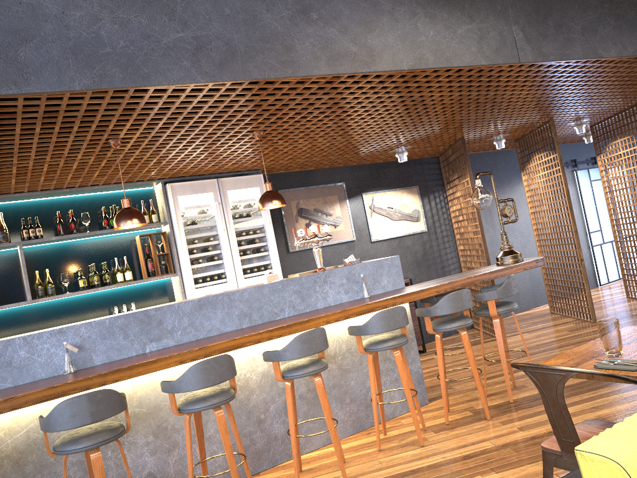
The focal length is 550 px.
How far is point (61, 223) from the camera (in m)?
5.538
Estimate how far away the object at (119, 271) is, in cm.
587.0
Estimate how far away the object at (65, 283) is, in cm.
555.6
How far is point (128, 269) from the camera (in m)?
5.878
